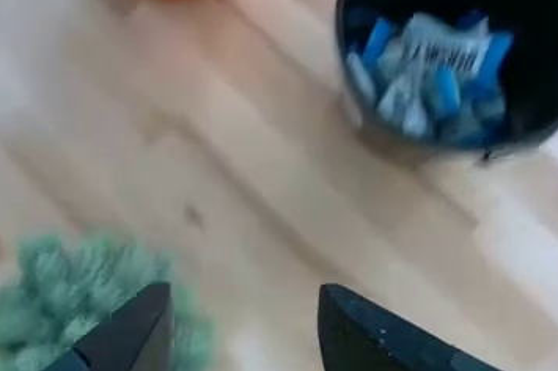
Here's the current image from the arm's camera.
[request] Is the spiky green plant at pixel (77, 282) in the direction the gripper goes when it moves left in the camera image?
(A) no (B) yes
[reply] B
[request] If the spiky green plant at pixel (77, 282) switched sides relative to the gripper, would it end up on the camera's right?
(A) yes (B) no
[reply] A
